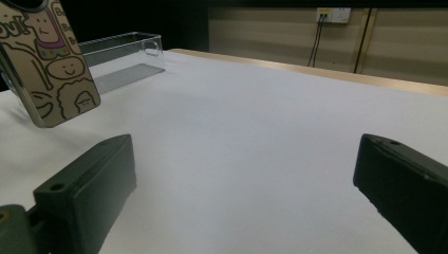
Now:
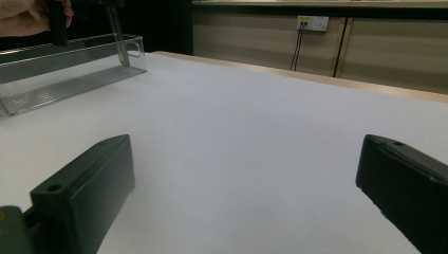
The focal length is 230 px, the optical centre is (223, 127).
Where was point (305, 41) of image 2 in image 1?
[325, 34]
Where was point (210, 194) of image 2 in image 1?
[234, 204]
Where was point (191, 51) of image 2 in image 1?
[207, 47]
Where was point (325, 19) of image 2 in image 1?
[347, 10]
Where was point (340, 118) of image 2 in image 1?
[371, 120]
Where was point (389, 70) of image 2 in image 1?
[417, 63]
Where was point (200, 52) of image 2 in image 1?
[216, 48]
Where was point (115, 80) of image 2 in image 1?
[134, 80]
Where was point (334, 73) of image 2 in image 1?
[355, 67]
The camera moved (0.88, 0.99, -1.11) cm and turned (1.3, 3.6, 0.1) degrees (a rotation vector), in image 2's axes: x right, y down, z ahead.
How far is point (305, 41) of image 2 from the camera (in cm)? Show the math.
Match in image 1: (325, 34)
Lens distortion: small
Without the rotation = (325, 34) rotated by (-1.3, -3.6, -0.1) degrees = (307, 42)
Shift in x = 307 - 305 = 2 px, too small to triangulate
Estimated depth ~ 141.2 cm
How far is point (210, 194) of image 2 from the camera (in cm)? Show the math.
Match in image 1: (234, 204)
Lens distortion: small
Without the rotation = (234, 204) rotated by (-1.3, -3.6, -0.1) degrees = (220, 210)
Shift in y = 210 - 194 = 16 px
Pixels from centre = 210 - 127 = 83 px
Depth = (focal length * move down - pixels from centre * move ahead) / shift = (230 * 0.99 - 83 * (-1.11)) / 16 = (227.7 - (-92.13)) / 16 = 319.83 / 16 = 20.0 cm
